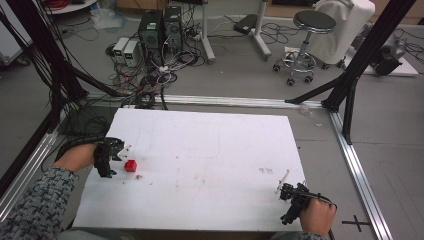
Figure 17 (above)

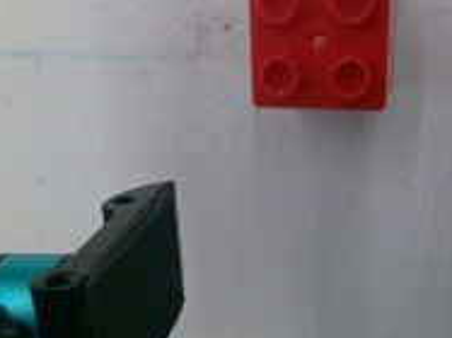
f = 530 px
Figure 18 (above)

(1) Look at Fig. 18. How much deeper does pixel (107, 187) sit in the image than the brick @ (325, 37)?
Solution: 8.1 centimeters farther.
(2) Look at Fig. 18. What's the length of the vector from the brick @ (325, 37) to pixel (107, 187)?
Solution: 10.9 centimeters or so.
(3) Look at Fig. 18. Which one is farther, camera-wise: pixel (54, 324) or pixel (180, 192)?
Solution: That would be pixel (180, 192).
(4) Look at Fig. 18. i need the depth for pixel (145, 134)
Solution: 18.7 centimeters, roughly.
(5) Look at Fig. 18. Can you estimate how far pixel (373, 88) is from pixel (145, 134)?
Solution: About 9.3 centimeters apart.
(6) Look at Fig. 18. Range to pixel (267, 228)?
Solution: About 18.0 centimeters.
